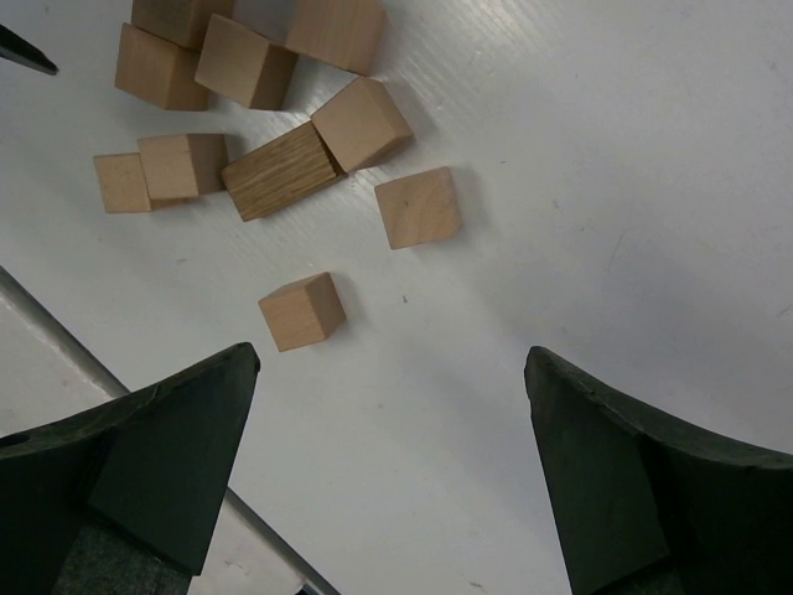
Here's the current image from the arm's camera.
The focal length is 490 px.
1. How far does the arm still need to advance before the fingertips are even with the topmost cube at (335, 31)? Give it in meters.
Something like 0.130 meters.
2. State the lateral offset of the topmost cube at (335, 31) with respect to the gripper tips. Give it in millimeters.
I'd say 25 millimeters to the left.
